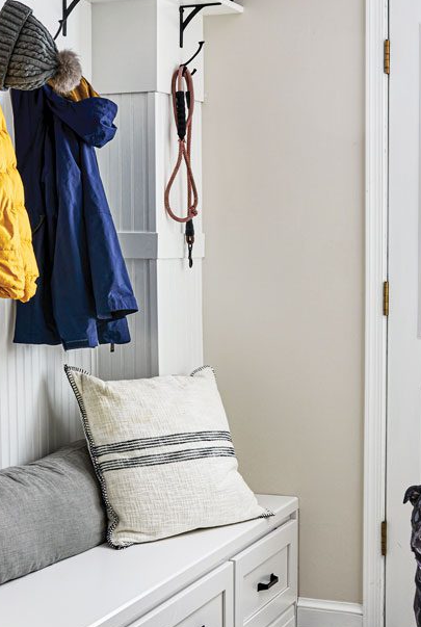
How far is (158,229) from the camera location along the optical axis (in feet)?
11.1

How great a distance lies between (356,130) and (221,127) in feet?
1.57

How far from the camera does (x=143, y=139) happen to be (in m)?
3.40

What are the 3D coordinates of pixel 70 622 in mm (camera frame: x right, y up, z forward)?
(-300, -662, 2291)

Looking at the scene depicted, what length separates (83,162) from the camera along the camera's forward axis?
9.81 ft

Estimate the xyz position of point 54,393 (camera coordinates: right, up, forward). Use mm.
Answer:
(-475, -244, 3254)

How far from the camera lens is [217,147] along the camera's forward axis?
3.66 meters

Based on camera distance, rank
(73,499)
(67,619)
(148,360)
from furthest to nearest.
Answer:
1. (148,360)
2. (73,499)
3. (67,619)

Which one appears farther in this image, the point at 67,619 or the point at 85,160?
the point at 85,160

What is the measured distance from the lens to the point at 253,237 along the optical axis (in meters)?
3.64

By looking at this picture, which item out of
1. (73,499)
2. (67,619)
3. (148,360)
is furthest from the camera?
(148,360)

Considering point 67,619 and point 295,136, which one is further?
point 295,136

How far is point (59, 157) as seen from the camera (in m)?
2.95

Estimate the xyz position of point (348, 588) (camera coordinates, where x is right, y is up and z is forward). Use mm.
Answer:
(467, -925, 3556)

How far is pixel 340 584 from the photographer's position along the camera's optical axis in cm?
357

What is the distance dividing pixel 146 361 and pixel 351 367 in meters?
0.68

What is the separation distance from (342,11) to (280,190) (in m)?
0.62

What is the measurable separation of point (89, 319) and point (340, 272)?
95 cm

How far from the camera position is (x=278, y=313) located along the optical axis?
3616mm

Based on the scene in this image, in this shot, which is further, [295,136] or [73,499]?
[295,136]

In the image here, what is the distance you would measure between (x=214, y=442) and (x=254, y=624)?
0.56m

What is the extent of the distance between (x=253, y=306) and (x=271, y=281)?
11 centimetres

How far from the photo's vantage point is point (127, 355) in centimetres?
346
